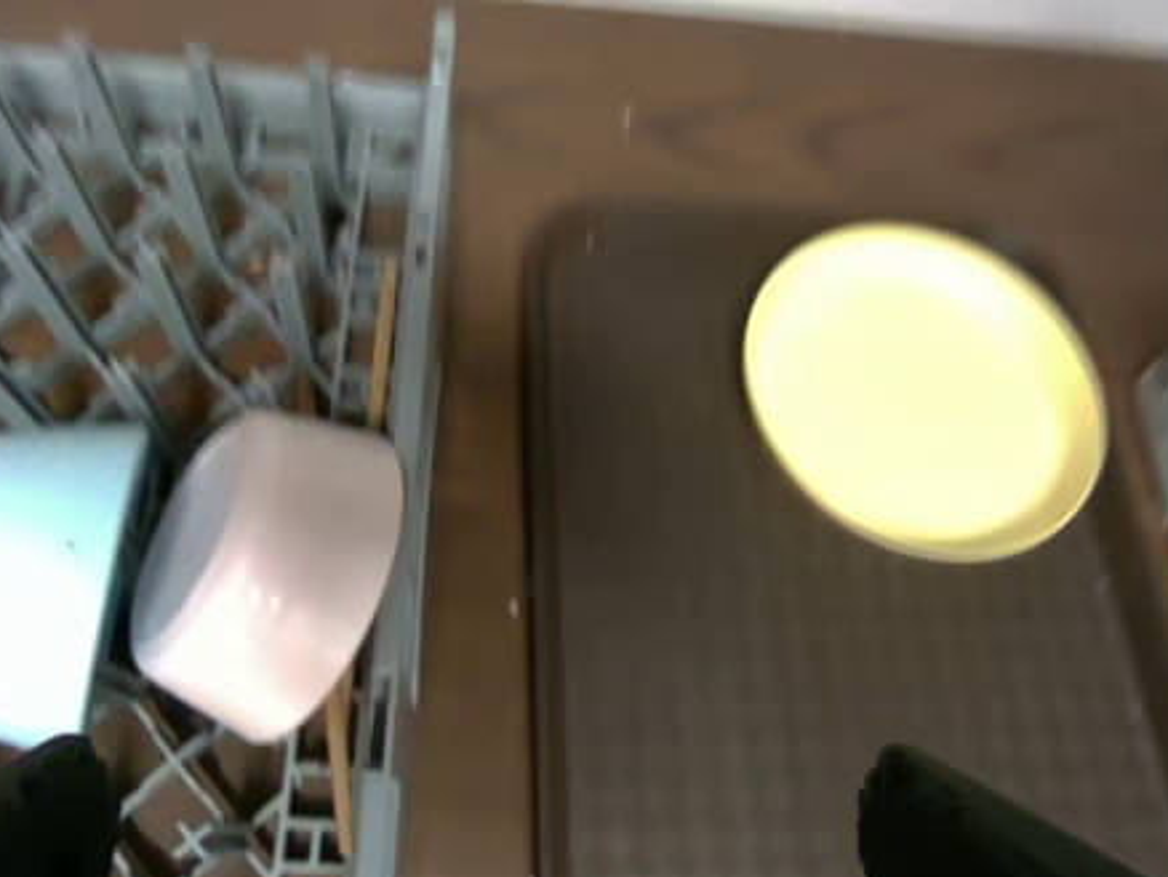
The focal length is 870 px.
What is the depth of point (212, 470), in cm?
29.3
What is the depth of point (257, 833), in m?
0.343
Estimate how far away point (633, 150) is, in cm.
50.0
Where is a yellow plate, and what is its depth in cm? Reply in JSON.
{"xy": [921, 371], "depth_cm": 45.3}
